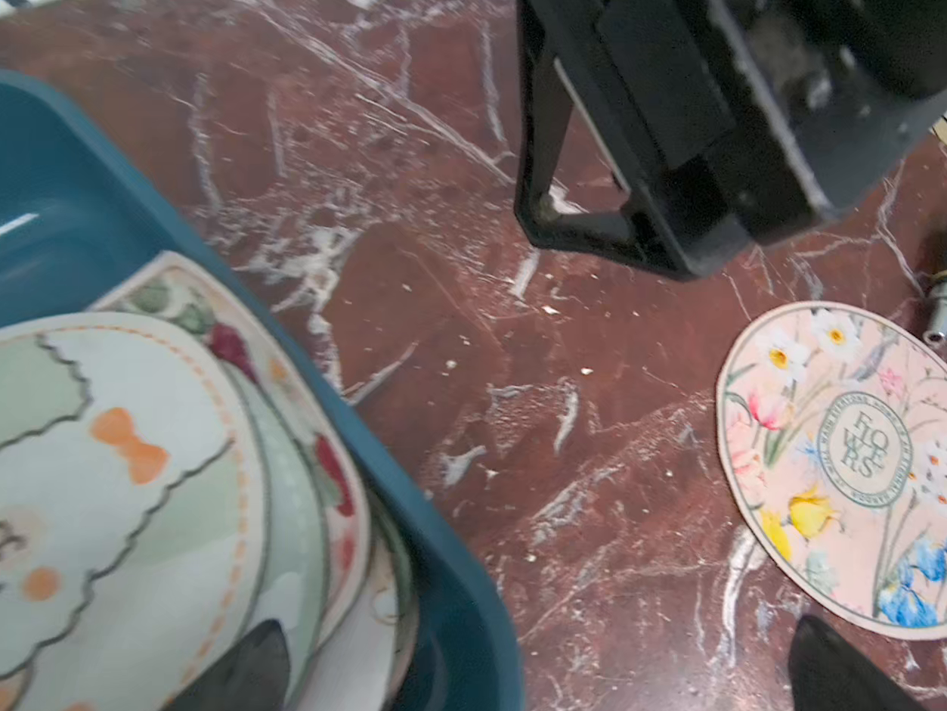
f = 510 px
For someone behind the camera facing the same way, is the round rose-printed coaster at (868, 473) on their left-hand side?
no
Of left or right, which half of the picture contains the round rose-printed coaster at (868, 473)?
right
